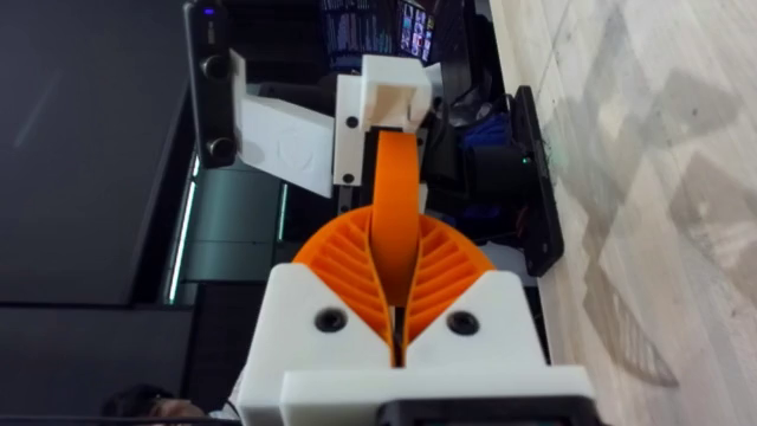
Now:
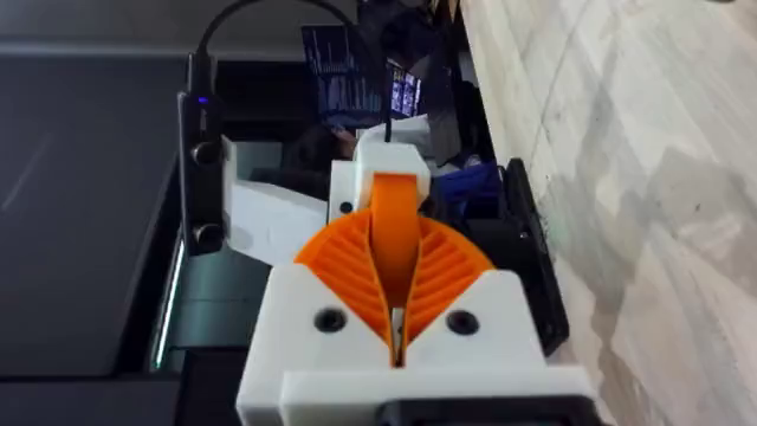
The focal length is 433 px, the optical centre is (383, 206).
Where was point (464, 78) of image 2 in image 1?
[477, 11]
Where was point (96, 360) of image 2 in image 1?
[113, 289]
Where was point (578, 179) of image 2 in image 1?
[585, 99]
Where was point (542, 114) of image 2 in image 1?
[554, 39]
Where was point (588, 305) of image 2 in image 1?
[581, 225]
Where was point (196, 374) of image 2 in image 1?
[208, 304]
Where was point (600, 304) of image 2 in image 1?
[592, 224]
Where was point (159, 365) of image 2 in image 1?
[172, 296]
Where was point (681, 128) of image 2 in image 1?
[689, 34]
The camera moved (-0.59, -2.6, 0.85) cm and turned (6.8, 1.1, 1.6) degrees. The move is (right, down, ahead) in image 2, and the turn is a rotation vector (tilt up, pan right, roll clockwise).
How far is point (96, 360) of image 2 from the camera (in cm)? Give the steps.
Same point in image 1: (113, 289)
Lens distortion: small
Without the rotation = (113, 289) rotated by (-6.8, -1.1, -1.6) degrees = (96, 353)
Shift in y = 353 - 360 = -7 px, too small to triangulate
Depth ≈ 193.8 cm
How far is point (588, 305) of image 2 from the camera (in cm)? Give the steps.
Same point in image 1: (581, 225)
Lens distortion: small
Without the rotation = (581, 225) rotated by (-6.8, -1.1, -1.6) degrees = (574, 271)
Shift in y = 271 - 305 = -34 px
Pixels from centre = 271 - 206 = 65 px
Depth = (focal length × move down - pixels from centre × move ahead) / shift = (433 × (-2.6) - 65 × 0.85) / (-34) = (-1125.8 - 55.25) / (-34) = -1181.05 / (-34) = 34.7 cm
